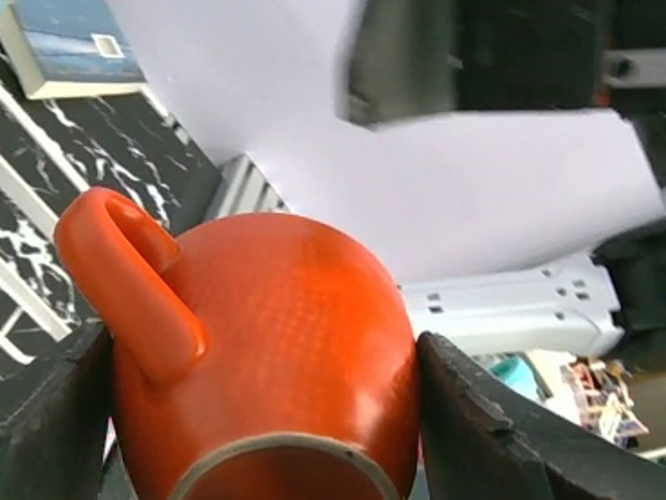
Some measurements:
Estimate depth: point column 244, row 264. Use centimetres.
12.5 cm
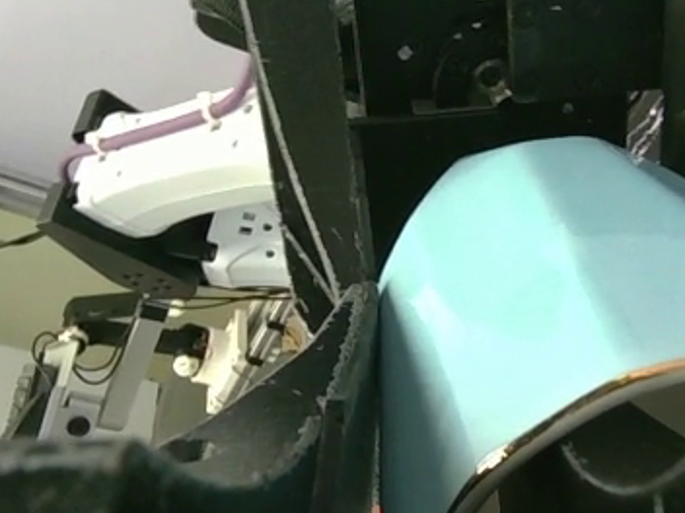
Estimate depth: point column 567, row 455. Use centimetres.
7.1 cm
